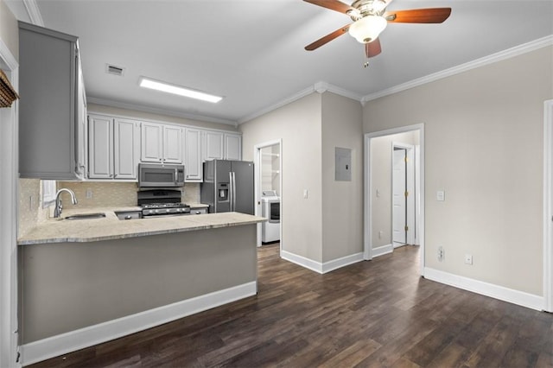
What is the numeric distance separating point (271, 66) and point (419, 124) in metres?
2.13

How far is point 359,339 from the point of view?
6.63 feet

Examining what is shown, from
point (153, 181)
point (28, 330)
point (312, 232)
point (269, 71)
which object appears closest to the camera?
point (28, 330)

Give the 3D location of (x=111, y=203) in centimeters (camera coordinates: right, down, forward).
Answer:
(-290, 34, 436)

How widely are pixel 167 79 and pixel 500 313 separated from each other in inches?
183

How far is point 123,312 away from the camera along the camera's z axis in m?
2.10

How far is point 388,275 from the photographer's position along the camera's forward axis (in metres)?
3.43

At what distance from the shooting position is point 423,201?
132 inches

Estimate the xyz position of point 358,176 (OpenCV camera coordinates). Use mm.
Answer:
(1328, -119, 4051)

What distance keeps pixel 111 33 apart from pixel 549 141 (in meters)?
4.33

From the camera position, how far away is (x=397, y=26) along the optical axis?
2.22 meters

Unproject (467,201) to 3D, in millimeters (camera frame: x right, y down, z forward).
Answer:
(2266, 211, 2963)

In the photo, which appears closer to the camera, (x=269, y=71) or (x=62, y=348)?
(x=62, y=348)

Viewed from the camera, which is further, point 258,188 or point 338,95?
point 258,188

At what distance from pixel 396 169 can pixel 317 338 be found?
13.8 feet

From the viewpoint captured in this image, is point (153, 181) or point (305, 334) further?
point (153, 181)

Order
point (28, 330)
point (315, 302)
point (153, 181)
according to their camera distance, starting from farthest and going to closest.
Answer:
point (153, 181) → point (315, 302) → point (28, 330)

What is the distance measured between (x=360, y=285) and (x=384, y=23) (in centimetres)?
276

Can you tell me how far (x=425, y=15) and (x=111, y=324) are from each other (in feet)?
10.7

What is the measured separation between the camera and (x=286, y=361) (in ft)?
5.81

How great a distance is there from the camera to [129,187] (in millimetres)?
4523

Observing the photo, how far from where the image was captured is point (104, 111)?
13.7 feet

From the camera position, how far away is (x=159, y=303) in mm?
2270
